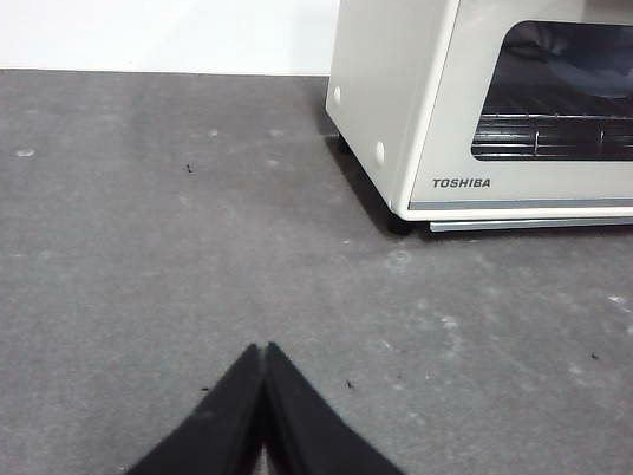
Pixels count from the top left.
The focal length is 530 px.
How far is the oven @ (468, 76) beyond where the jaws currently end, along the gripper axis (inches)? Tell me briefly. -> The remaining forward travel before the fingers are even with the oven @ (468, 76) is 8.9 in.
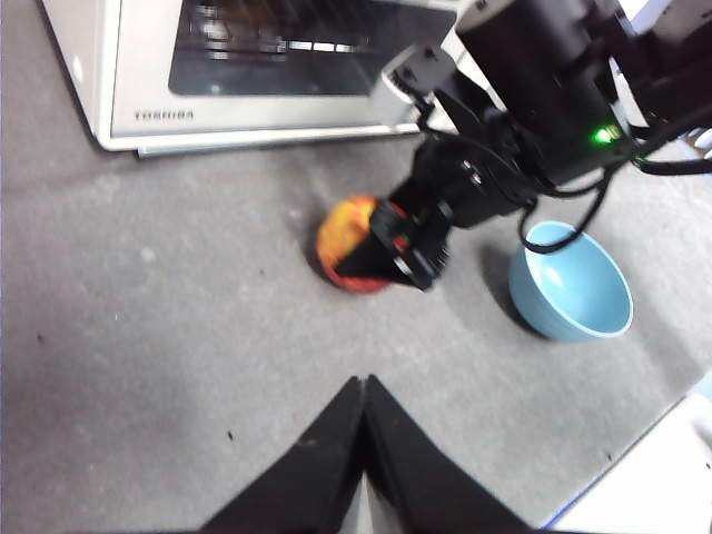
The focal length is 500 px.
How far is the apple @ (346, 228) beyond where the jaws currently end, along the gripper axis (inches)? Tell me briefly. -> The remaining forward travel before the fingers are even with the apple @ (346, 228) is 10.0 in.
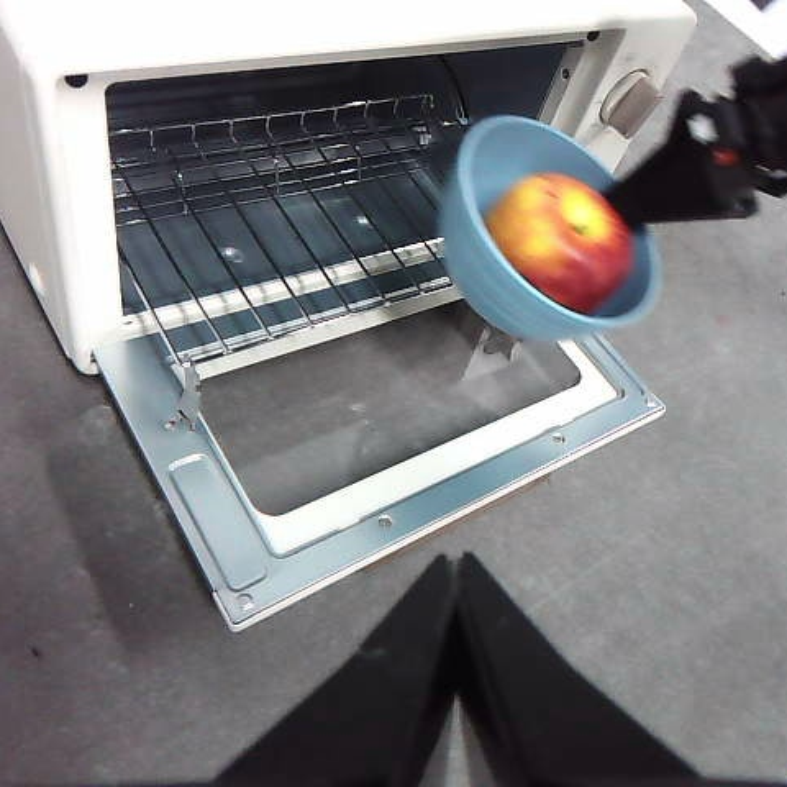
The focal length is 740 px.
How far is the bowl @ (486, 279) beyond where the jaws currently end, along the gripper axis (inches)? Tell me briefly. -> The remaining forward travel before the fingers are even with the bowl @ (486, 279) is 9.9 in.
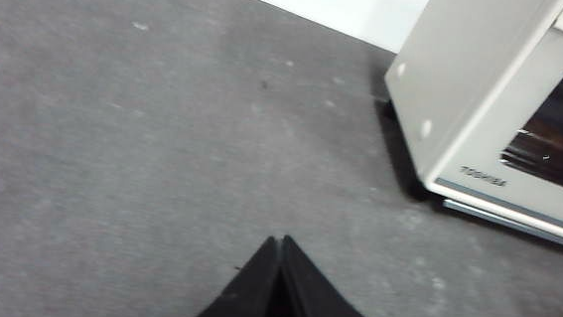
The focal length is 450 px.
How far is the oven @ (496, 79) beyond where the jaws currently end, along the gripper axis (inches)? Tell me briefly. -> The remaining forward travel before the fingers are even with the oven @ (496, 79) is 8.3 in.
